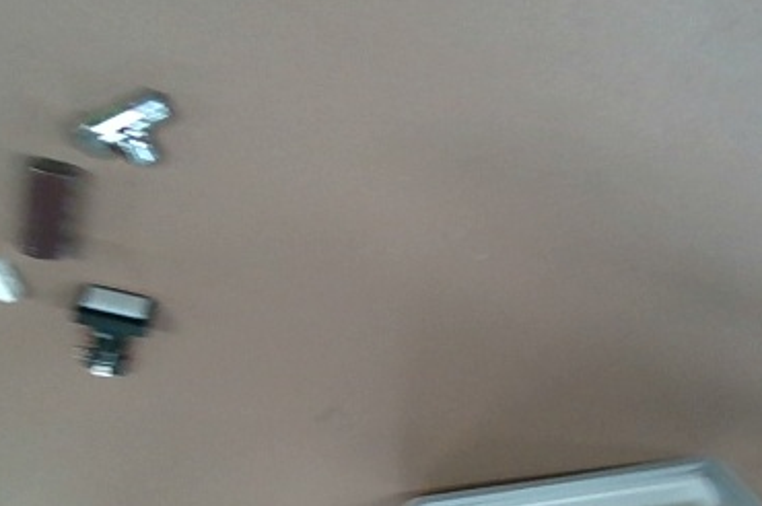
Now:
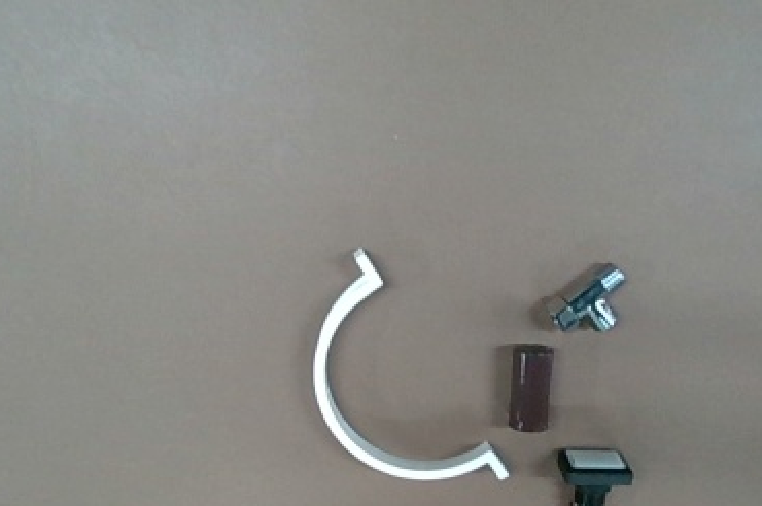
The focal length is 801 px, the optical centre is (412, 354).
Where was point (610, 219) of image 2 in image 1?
[167, 40]
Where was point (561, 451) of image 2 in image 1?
[85, 286]
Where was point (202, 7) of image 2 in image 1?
out of view
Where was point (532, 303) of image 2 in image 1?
[66, 114]
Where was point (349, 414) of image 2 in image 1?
out of view
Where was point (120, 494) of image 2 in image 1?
out of view
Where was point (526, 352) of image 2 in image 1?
[39, 169]
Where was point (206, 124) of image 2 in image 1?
out of view
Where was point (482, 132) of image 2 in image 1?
out of view
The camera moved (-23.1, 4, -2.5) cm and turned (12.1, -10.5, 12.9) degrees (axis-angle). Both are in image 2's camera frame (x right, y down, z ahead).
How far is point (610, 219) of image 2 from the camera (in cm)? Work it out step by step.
In image 1: (167, 40)
Lens distortion: small
Corrected for the turn = (167, 40) rotated by (-12.1, 10.5, -12.9) degrees = (289, 271)
Disparity in x = 289 - 610 = -321 px
Pixels from centre = 289 - 412 = -123 px
Depth = (focal length × move right - pixels from centre × move ahead) / disparity = (801 × (-23.1) - (-123) × (-2.5)) / (-321) = (-18503.1 - 307.5) / (-321) = -18810.6 / (-321) = 58.6 cm
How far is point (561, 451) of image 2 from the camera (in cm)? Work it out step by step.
In image 1: (85, 286)
Lens distortion: small
Corrected for the turn = (85, 286) rotated by (-12.1, 10.5, -12.9) degrees = (254, 510)
Disparity in x = 254 - 561 = -307 px
Pixels from centre = 254 - 412 = -158 px
Depth = (focal length × move right - pixels from centre × move ahead) / disparity = (801 × (-23.1) - (-158) × (-2.5)) / (-307) = (-18503.1 - 395) / (-307) = -18898.1 / (-307) = 61.6 cm
